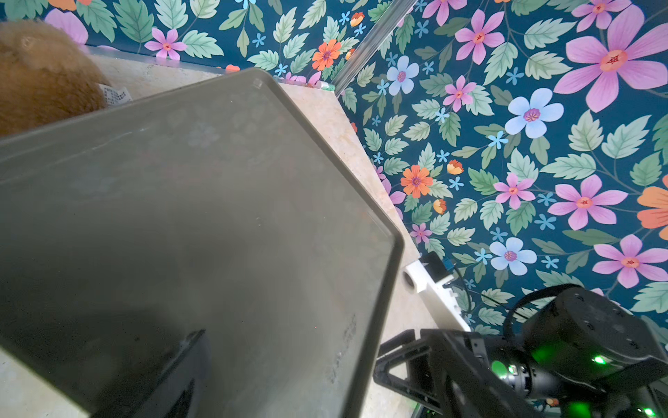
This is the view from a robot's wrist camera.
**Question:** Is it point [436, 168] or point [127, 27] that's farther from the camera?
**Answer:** Point [436, 168].

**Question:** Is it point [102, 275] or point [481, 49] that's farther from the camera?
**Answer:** Point [481, 49].

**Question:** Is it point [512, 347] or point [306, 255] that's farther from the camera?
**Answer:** Point [512, 347].

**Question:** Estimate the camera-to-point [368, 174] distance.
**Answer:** 0.660 m.

